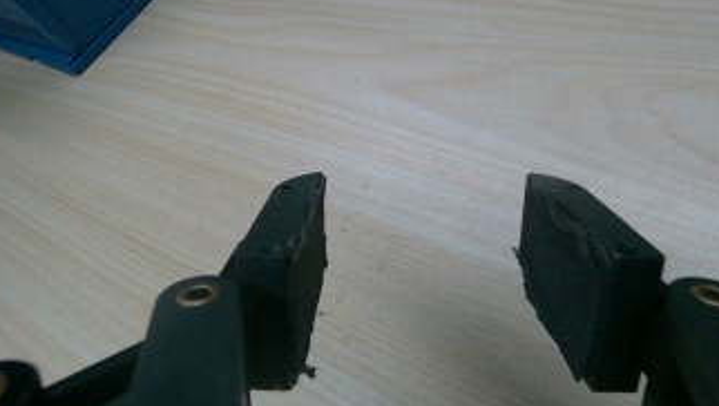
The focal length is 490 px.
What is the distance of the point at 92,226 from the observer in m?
0.198

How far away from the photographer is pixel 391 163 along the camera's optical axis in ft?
0.550

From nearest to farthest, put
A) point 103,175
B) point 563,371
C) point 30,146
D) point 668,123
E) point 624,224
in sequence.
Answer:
point 624,224 → point 563,371 → point 668,123 → point 103,175 → point 30,146

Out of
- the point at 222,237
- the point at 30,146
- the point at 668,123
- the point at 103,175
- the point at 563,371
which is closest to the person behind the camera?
the point at 563,371

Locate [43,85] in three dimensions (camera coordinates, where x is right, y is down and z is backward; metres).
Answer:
(-0.169, -0.063, -0.263)

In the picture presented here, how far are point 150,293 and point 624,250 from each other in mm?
154

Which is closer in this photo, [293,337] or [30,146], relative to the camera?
[293,337]

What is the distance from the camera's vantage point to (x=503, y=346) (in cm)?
12.8

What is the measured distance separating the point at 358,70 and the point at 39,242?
0.482 feet

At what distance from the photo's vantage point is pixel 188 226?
182 millimetres

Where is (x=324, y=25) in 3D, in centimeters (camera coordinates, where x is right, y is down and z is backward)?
(-1.5, -8.0, -21.6)

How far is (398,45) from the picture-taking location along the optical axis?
0.639 feet

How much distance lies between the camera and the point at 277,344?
76mm

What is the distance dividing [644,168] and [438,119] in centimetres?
6.7

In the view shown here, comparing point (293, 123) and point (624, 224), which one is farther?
point (293, 123)

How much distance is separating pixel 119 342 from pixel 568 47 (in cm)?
18.5

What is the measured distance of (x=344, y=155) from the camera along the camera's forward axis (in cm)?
17.6

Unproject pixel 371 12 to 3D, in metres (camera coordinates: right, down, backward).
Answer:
(0.006, -0.085, -0.211)

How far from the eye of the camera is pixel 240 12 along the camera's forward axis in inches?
9.51

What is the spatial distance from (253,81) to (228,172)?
0.047m

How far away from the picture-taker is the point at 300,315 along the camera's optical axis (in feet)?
0.257

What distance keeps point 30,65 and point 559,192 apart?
0.999ft
